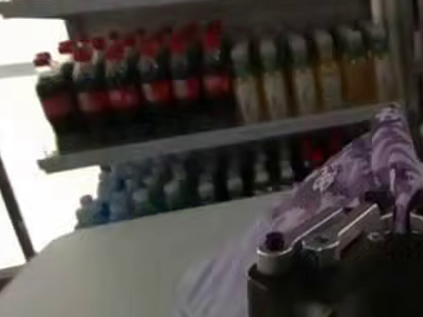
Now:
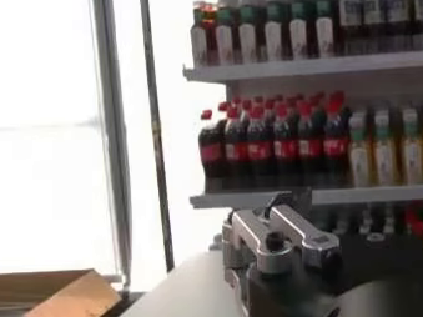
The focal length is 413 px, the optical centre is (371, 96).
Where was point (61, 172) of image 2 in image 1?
out of view
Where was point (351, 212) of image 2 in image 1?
[242, 149]
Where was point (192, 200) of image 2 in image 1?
[42, 163]
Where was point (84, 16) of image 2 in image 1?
out of view
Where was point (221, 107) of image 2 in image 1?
[63, 49]
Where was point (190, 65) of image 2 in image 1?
out of view
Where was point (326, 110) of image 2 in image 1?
[203, 44]
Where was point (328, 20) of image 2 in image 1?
out of view
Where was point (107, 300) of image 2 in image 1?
out of view
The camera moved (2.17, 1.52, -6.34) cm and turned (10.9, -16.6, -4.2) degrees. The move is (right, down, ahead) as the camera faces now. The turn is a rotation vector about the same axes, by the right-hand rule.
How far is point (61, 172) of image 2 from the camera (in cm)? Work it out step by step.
Same point in image 1: out of view, so can't triangulate
Depth by eye ~ 193.0 cm
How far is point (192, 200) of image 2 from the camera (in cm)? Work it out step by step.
Same point in image 1: (42, 163)
Lens distortion: too large to triangulate
Depth by eye ~ 116.4 cm
